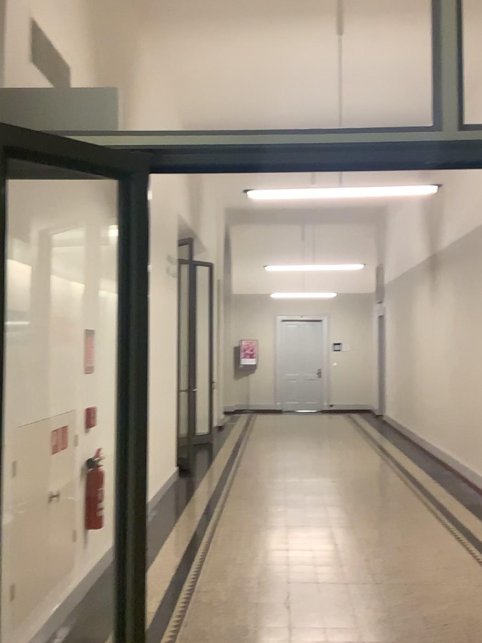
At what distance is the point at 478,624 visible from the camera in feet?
13.8

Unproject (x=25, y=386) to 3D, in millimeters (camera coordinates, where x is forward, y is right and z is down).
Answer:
(1645, -480, 143)

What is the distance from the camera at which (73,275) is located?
1805 millimetres

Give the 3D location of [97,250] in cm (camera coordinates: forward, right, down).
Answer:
(186, -36, -18)

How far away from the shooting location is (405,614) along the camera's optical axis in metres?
4.34

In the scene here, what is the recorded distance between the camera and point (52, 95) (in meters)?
2.08

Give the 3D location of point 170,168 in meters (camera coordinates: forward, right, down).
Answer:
(1.93, -0.19, -0.40)

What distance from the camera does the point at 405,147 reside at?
1.97 metres

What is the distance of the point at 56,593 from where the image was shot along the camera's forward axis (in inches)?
68.4

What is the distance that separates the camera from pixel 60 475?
1753 millimetres

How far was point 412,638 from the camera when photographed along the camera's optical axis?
4.02m

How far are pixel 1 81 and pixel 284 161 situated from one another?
107 centimetres

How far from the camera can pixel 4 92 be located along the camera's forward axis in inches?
79.2
